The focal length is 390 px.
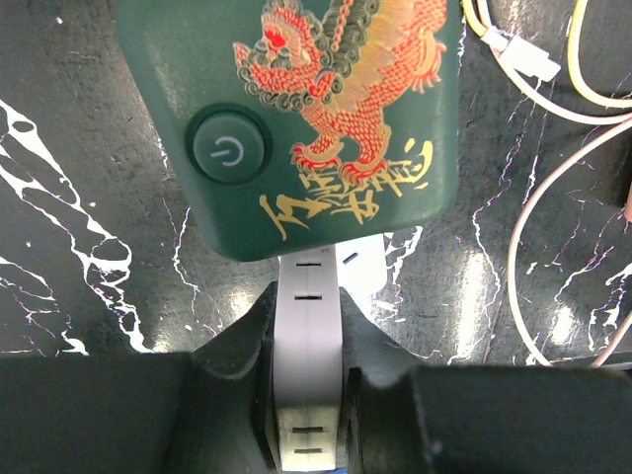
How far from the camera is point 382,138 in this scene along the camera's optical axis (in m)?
0.07

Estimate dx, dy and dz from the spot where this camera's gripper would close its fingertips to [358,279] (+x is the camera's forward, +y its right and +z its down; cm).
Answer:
(2.0, 2.0, -0.2)

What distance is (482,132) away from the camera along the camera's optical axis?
16.4 centimetres

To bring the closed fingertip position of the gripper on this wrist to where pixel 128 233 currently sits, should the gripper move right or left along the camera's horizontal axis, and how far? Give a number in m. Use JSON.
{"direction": "left", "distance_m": 0.085}

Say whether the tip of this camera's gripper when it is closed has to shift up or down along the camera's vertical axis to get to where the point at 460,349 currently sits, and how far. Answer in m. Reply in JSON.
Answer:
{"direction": "down", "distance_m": 0.050}

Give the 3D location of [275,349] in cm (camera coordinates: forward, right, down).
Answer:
(8.8, -1.0, 2.5)

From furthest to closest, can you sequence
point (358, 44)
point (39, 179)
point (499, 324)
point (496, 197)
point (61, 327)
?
1. point (499, 324)
2. point (61, 327)
3. point (496, 197)
4. point (39, 179)
5. point (358, 44)

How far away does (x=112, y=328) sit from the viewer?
209 millimetres

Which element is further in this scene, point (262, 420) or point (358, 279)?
point (358, 279)

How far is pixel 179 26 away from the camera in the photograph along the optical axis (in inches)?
2.33

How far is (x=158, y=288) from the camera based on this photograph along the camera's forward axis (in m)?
0.20

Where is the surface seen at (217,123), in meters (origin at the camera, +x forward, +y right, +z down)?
(0.066, -0.017, -0.020)

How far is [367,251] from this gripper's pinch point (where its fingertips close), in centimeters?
3.0

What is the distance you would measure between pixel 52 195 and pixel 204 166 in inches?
5.19

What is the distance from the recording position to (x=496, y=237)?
19.7 centimetres

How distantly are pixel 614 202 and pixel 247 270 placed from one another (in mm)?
188

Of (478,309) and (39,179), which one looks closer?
(39,179)

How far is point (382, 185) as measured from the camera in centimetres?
7.7

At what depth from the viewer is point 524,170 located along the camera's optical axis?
177 mm

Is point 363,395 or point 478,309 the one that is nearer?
point 363,395

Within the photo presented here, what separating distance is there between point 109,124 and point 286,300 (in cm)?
10.8

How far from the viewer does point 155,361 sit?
0.03 metres

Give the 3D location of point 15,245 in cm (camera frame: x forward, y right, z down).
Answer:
(17.5, -13.9, 0.2)

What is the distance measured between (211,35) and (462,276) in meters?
0.19

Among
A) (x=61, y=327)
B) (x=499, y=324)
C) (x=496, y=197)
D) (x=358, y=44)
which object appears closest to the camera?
(x=358, y=44)

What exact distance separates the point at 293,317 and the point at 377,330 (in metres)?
0.02

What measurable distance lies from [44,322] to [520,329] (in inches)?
10.78
